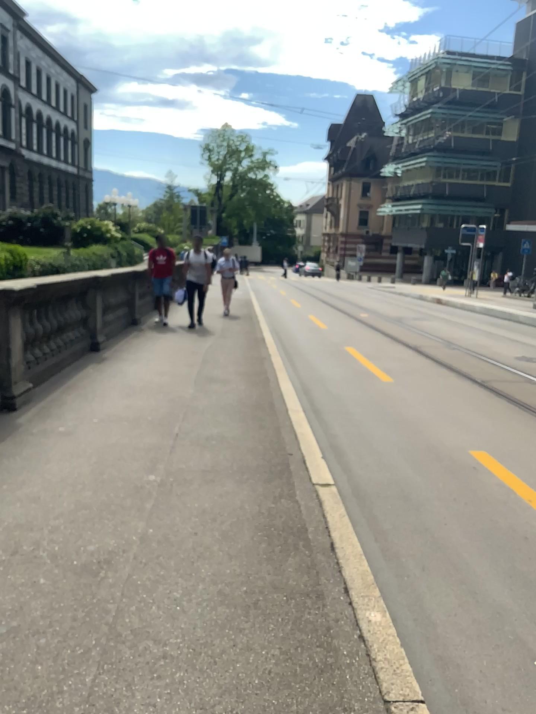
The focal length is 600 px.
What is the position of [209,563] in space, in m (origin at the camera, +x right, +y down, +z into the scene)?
(-0.28, 1.06, 2.97)

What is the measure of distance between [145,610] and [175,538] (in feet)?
2.24

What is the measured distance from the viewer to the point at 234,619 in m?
2.52

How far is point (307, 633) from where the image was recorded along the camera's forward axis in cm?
246

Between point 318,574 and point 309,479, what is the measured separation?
126 cm

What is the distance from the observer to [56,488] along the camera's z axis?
377cm

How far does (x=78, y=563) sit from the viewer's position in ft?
9.46

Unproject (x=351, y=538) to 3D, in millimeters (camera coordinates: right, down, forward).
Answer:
(478, 1067, 3387)

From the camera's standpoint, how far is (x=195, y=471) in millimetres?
4246

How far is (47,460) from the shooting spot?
4.24 metres

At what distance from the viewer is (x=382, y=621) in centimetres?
259

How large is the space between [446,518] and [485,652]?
1.38 m

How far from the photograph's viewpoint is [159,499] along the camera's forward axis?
371 centimetres

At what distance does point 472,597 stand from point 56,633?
6.40ft

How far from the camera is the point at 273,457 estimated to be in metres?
4.70

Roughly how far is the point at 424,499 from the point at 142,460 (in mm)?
2044

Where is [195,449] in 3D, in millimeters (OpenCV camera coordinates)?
(-563, 787, 4730)
